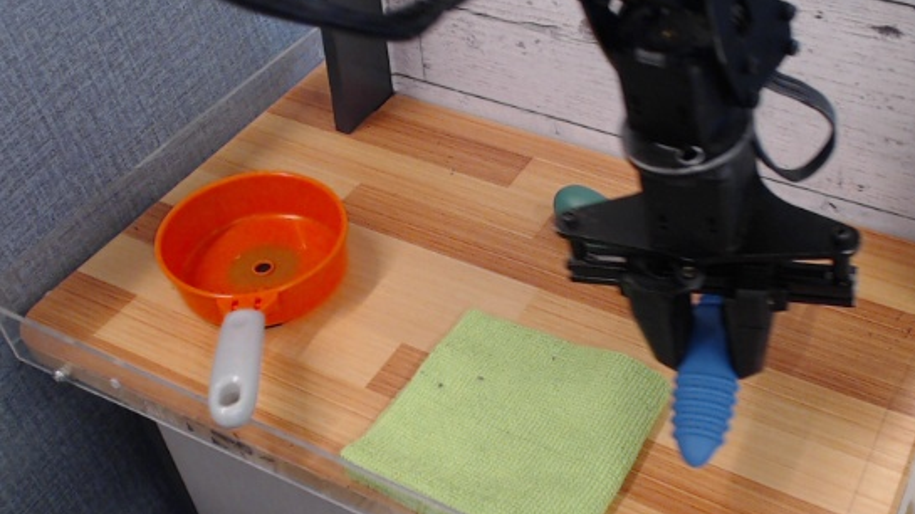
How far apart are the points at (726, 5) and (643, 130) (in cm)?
5.4
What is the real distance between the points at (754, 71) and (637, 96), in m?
0.03
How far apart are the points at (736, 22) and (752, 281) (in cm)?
10.1
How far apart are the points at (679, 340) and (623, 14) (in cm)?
13.3
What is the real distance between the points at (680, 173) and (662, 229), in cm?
3.6
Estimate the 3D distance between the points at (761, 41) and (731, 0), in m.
0.03
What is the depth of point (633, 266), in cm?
36.0
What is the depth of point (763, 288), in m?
0.34
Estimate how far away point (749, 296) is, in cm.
34.3
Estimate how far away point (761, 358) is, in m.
0.37
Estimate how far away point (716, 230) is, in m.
0.33
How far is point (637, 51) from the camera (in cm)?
28.5
